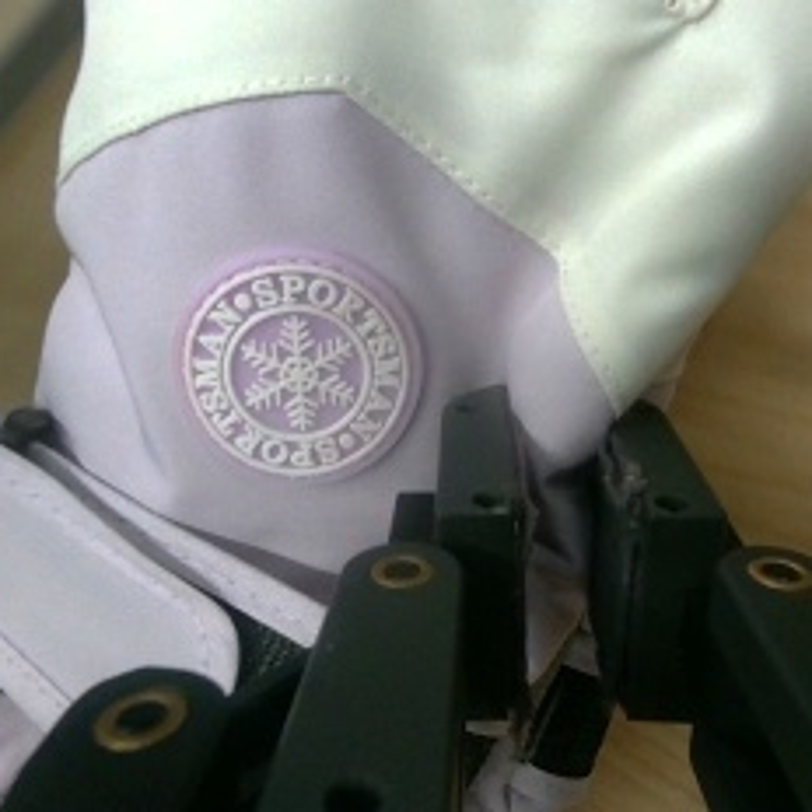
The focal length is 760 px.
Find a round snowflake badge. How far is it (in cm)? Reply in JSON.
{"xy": [299, 372], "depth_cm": 9.0}
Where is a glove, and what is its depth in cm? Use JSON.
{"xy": [432, 106], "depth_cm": 8.1}
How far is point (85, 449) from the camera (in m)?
0.10
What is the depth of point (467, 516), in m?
0.07
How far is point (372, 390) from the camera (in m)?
0.09
